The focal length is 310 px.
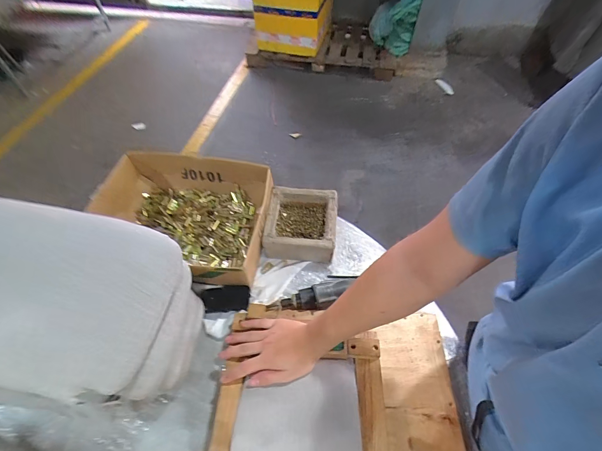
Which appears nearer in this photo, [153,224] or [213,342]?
[213,342]

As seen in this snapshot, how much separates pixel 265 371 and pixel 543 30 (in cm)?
267.4

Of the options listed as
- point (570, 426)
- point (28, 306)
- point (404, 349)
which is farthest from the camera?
point (404, 349)

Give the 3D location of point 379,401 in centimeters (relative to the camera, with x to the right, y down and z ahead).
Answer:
(13.9, 31.1, 55.0)

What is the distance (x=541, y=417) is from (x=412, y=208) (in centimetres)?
153.3

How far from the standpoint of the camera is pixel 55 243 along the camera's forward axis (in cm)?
40.0

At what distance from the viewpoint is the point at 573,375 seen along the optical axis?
23.6 cm

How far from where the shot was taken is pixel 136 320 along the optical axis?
0.351 m

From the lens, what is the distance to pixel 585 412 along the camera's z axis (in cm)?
23.4

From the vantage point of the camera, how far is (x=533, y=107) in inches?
81.28

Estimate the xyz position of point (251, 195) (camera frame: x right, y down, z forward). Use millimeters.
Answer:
(-131, -79, 825)

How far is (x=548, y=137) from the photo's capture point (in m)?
0.232

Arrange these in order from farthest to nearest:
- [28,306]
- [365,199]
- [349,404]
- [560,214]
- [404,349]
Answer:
[365,199]
[404,349]
[349,404]
[28,306]
[560,214]

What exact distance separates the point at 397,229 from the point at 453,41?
4.768ft

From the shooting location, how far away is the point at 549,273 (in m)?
0.253

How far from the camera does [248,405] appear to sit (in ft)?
1.715

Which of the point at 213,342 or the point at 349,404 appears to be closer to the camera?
the point at 349,404

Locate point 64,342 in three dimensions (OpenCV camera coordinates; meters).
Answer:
(-0.257, 0.127, 0.337)

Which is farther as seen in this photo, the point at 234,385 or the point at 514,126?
the point at 514,126

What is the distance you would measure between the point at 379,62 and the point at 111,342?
8.004 ft

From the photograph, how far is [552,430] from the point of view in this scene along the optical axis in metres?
0.289

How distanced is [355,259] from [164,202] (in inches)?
21.47

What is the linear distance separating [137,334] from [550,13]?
2706 mm
